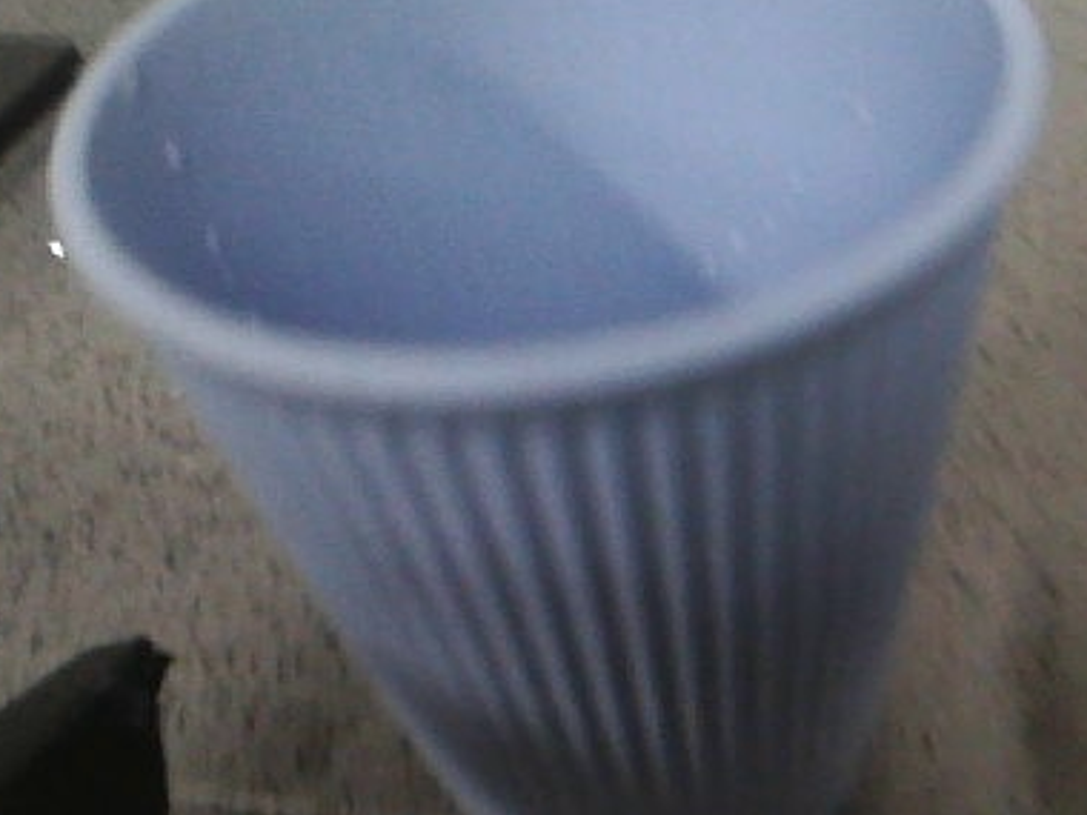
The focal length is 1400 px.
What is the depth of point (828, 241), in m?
0.156
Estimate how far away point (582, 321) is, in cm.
17.3
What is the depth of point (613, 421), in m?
0.094
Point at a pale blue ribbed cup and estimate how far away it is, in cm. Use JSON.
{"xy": [547, 210], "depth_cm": 16.5}
